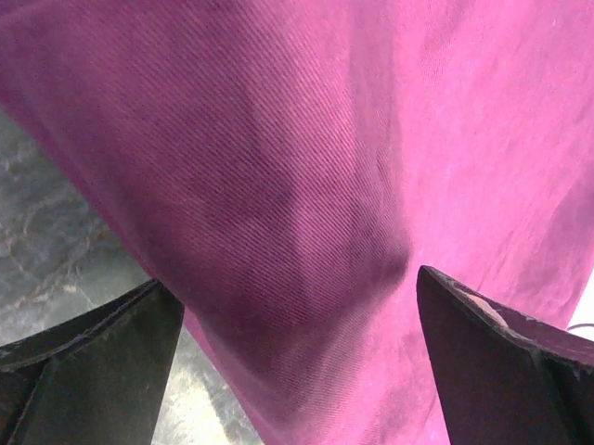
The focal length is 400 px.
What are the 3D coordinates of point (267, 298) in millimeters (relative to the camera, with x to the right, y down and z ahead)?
(-8, 20, 104)

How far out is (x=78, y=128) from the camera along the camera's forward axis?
8.4cm

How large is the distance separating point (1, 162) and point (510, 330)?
0.137 metres

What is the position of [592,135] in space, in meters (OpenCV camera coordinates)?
(0.208, -0.061, 0.276)

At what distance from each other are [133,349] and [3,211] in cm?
5.7

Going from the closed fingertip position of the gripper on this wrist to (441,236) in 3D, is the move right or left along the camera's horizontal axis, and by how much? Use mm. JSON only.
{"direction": "right", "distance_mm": 69}

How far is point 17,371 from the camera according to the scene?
6.2 cm

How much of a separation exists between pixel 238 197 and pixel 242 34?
3.4cm

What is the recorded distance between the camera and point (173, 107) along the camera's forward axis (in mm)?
80

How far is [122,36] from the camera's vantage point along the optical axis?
0.075m

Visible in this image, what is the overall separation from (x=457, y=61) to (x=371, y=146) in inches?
3.32

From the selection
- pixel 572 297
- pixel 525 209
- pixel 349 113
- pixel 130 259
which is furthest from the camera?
pixel 572 297

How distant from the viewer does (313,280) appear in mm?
107

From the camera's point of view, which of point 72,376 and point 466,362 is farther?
point 466,362

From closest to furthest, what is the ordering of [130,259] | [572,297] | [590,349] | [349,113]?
[590,349], [349,113], [130,259], [572,297]

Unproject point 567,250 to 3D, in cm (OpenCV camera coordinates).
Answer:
(18.3, 1.9, 26.6)

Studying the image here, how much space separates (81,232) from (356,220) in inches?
3.51

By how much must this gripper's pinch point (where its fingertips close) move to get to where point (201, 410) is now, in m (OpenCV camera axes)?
(-0.046, 0.071, 0.042)

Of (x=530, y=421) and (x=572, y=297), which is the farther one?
(x=572, y=297)

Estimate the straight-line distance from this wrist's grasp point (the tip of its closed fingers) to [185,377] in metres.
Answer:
0.076

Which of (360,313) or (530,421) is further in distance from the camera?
(360,313)

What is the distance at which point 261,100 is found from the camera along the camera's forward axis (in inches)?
3.25

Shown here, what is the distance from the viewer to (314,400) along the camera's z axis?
0.128 m

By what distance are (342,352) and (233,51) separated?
0.308 ft

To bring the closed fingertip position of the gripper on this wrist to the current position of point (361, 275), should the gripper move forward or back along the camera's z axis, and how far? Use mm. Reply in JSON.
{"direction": "back", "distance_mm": 30}

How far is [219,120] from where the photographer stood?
82mm

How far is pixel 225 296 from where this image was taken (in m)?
0.103
